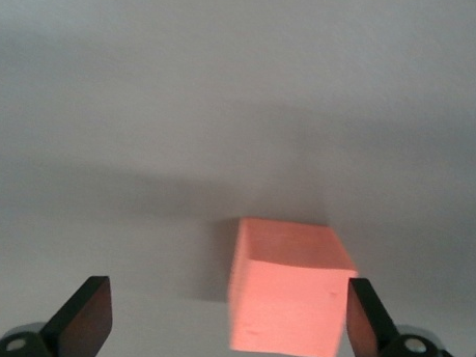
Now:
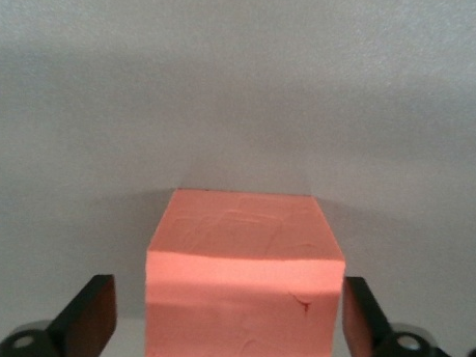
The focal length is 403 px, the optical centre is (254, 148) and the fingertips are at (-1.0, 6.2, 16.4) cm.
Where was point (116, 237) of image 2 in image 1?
[207, 250]
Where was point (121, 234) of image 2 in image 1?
[211, 248]
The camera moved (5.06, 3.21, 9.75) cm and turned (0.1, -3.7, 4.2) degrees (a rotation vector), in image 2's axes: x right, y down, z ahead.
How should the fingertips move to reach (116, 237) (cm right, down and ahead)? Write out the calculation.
Same point in image 1: (207, 250)
Lens distortion: small
Without the rotation = (207, 250) rotated by (-0.1, 3.7, -4.2) degrees = (241, 252)
Shift in x = 241 - 116 = 125 px
Pixels from centre = 241 - 254 = -13 px
Depth = (focal length × move right - pixels from centre × move ahead) / shift = (403 × 5.06 - (-13) × 9.75) / 125 = (2039.18 - (-126.75)) / 125 = 2165.93 / 125 = 17.3 cm
Right of the camera = (x - centre x) × depth / focal length = (116 - 254) × 17.3 / 403 = -5.9 cm
Down from the camera = (y - centre y) × depth / focal length = (237 - 148) × 17.3 / 403 = 3.8 cm
From the fingertips = (right, down, depth) - fingertips = (-5.9, 3.8, 17.3) - (-1.0, 6.2, 16.4) = (-4.9, -2.4, 0.9) cm
Would closing now pinch that exact spot? no
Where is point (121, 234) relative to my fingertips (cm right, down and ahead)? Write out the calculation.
Same point in image 1: (211, 248)
Lens distortion: small
Without the rotation = (211, 248) rotated by (-0.1, 3.7, -4.2) degrees = (245, 250)
Shift in x = 245 - 121 = 124 px
Pixels from centre = 245 - 254 = -9 px
Depth = (focal length × move right - pixels from centre × move ahead) / shift = (403 × 5.06 - (-9) × 9.75) / 124 = (2039.18 - (-87.75)) / 124 = 2126.93 / 124 = 17.2 cm
Right of the camera = (x - centre x) × depth / focal length = (121 - 254) × 17.2 / 403 = -5.7 cm
Down from the camera = (y - centre y) × depth / focal length = (234 - 148) × 17.2 / 403 = 3.7 cm
From the fingertips = (right, down, depth) - fingertips = (-5.7, 3.7, 17.2) - (-1.0, 6.2, 16.4) = (-4.7, -2.5, 0.8) cm
Would closing now pinch that exact spot? no
